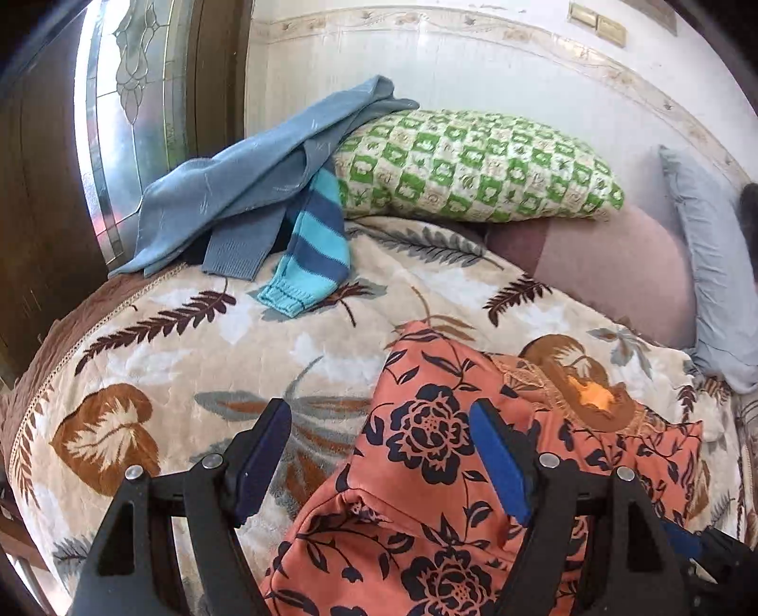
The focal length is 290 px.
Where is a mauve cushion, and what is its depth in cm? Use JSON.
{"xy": [611, 270], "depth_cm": 41.6}
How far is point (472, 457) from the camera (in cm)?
18.9
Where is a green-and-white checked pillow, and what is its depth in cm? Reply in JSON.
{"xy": [479, 166], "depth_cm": 37.4}
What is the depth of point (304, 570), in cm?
12.5
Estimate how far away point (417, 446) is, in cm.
18.5
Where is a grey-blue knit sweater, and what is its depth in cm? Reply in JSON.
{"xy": [247, 185], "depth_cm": 32.0}
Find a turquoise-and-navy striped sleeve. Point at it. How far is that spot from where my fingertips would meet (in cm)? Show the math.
Where the fingertips would meet: pixel (377, 401), depth ~ 13.1 cm
Turquoise-and-navy striped sleeve: pixel (313, 247), depth ~ 37.5 cm
Forward = object depth - fingertip depth = 37.5 - 13.1 = 24.4 cm
Right of the fingertips ~ -8.7 cm
Down from the fingertips ~ -14.1 cm
Straight-line distance = sqrt(forward**2 + right**2 + down**2) = sqrt(24.4**2 + (-8.7)**2 + (-14.1)**2) = 29.5 cm
